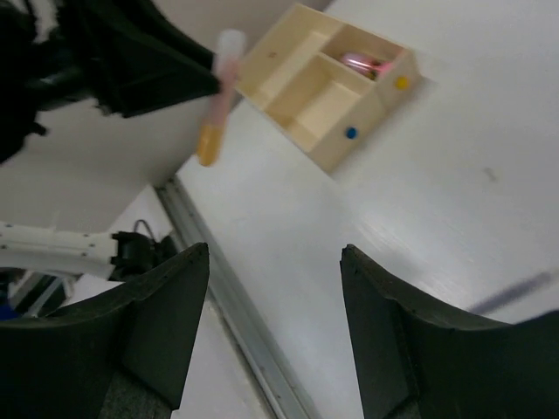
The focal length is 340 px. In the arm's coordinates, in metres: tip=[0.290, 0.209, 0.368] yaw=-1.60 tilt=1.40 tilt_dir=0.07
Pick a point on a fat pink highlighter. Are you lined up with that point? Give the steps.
Fat pink highlighter: at (231, 41)
Spot straight below the gripper: (429, 344)
Offset right in the image: about -0.040 m
Offset up in the image: about 0.170 m
Image right, in the arm's axes = (cos(yaw), sin(yaw)) = (cos(-1.60), sin(-1.60)) = (-0.029, -1.000)
Image up, in the arm's axes = (-sin(yaw), cos(yaw)) = (1.000, -0.029)
Move = offset right * image right + offset up * image up = -0.040 * (-0.029, -1.000) + 0.170 * (1.000, -0.029) = (0.171, 0.035) m
Goal = tip + move = (0.290, 0.209) + (0.171, 0.035) = (0.461, 0.244) m
Length of the move = sqrt(0.171^2 + 0.035^2) = 0.175 m
Lined up (within 0.02 m)? 0.175 >= 0.02, so no
